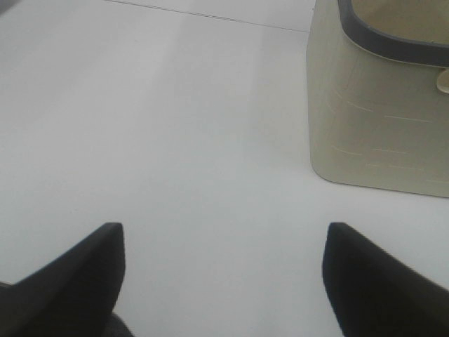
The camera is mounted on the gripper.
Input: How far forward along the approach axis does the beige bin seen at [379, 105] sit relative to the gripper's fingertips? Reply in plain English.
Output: The remaining forward travel before the fingers are even with the beige bin seen at [379, 105] is 23cm.
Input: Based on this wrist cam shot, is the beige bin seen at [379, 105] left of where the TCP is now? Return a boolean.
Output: false
